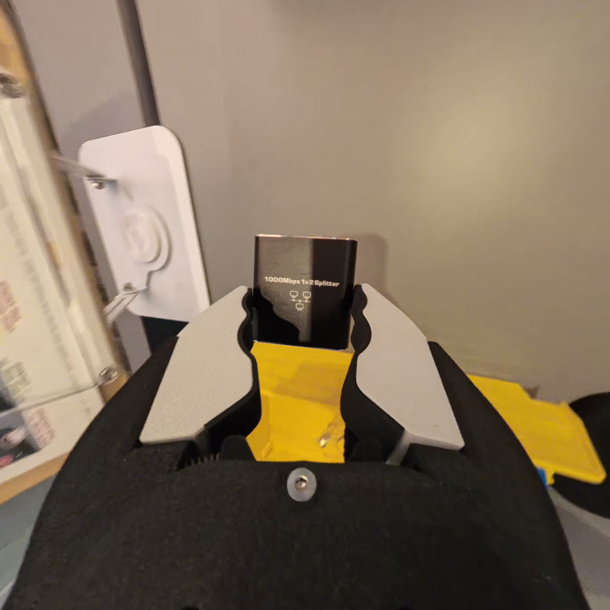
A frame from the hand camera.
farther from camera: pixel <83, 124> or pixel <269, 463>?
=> pixel <83, 124>
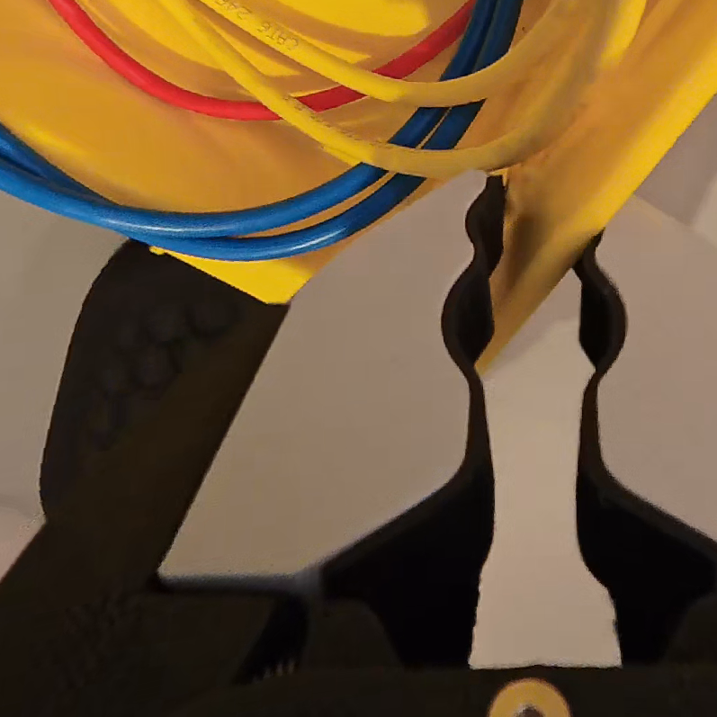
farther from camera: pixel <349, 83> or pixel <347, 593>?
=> pixel <349, 83>
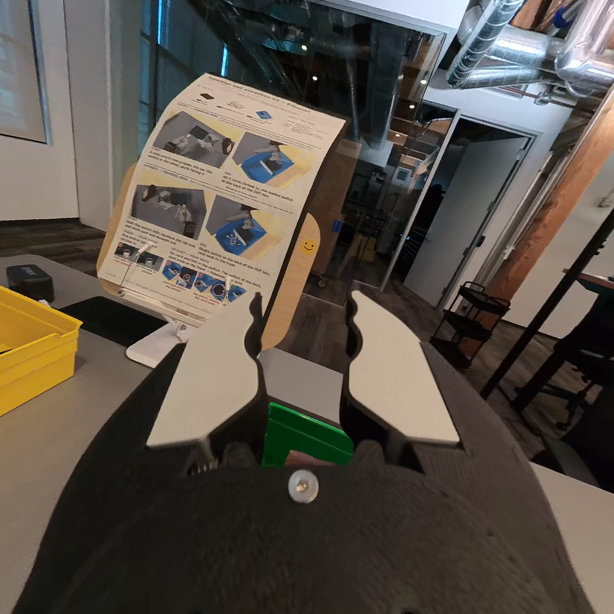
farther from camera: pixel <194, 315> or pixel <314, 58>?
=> pixel <314, 58>
